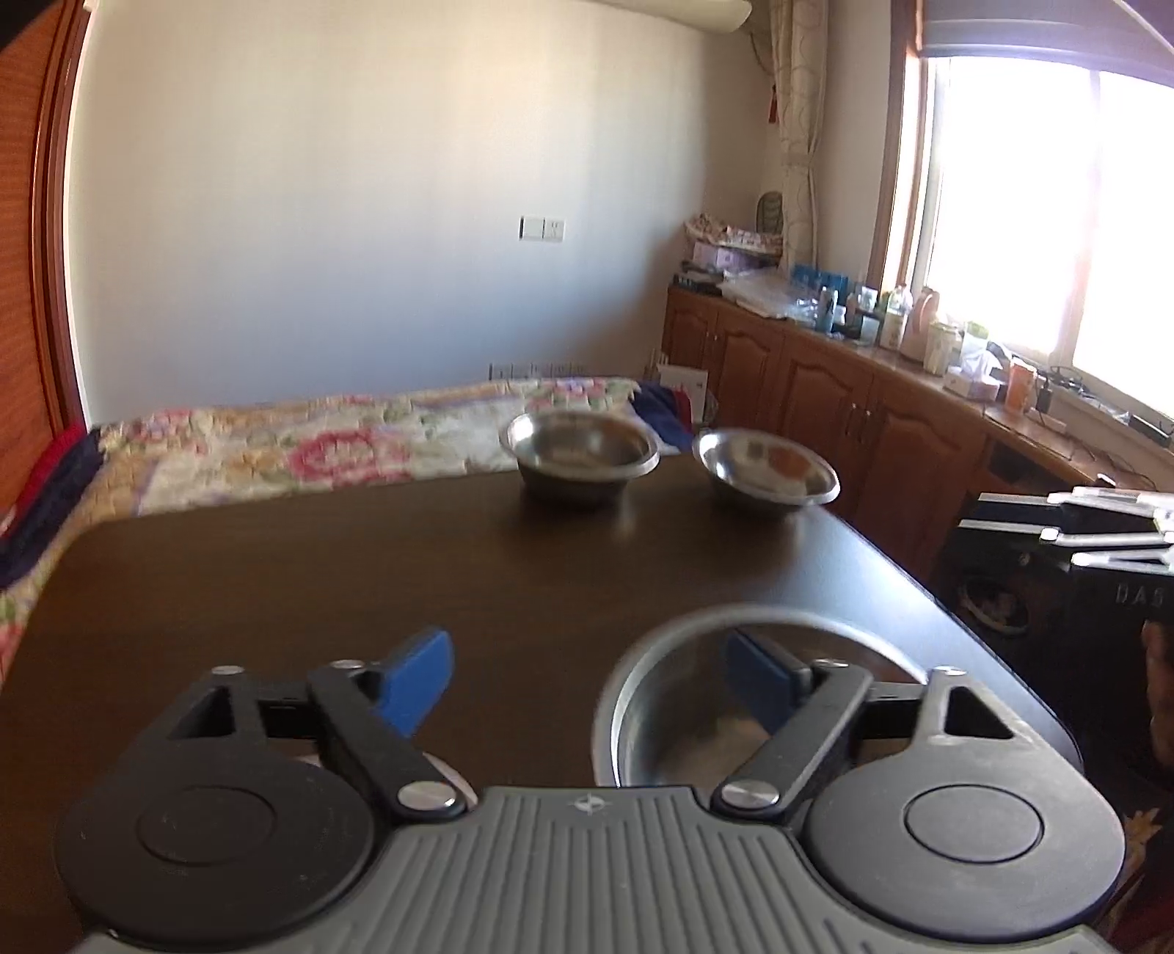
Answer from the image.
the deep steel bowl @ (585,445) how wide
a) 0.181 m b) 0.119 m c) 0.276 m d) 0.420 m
b) 0.119 m
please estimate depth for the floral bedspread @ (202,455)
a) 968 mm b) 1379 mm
a) 968 mm
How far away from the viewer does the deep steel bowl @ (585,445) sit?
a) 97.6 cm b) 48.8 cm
b) 48.8 cm
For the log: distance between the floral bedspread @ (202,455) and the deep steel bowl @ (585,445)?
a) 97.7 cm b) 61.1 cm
a) 97.7 cm
